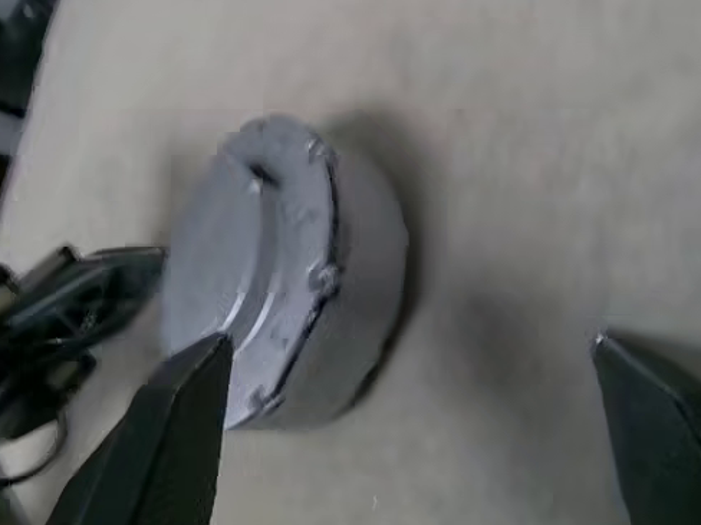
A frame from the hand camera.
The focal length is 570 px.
(1) How far off is the spot at pixel (372, 99) from whoever took this picture? [centimetres]
Solution: 17.2 centimeters
(2) How much further away from here is the spot at pixel (371, 6) than the spot at pixel (476, 32)? [centimetres]
Solution: 3.6 centimeters
(3) How much extra distance from the camera does the spot at pixel (619, 131) have compared with the spot at pixel (200, 402)? [centimetres]
Solution: 3.1 centimeters
(4) what depth is the spot at pixel (563, 27) at
[centimetres]
Solution: 12.8 centimeters
